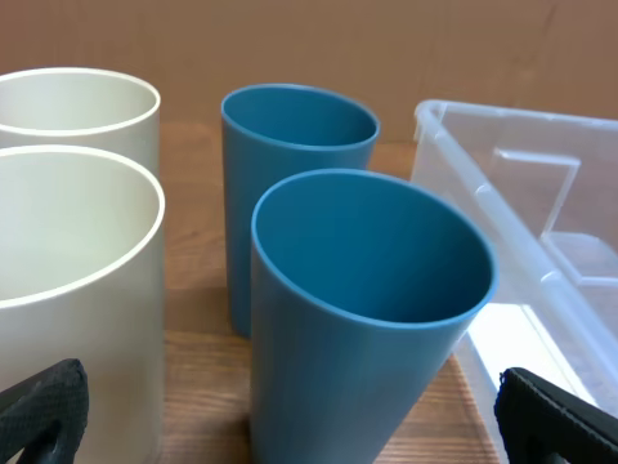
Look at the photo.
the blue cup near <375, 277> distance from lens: 21 cm
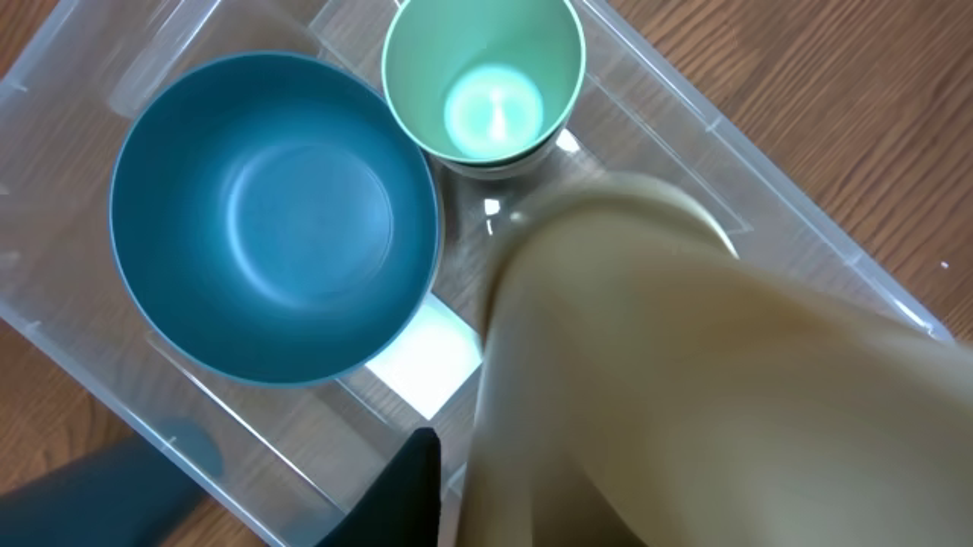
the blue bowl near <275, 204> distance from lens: 31 cm
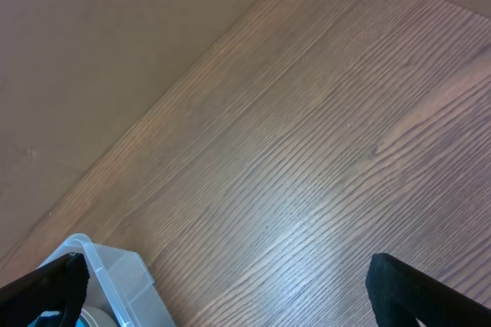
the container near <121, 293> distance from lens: 38 cm
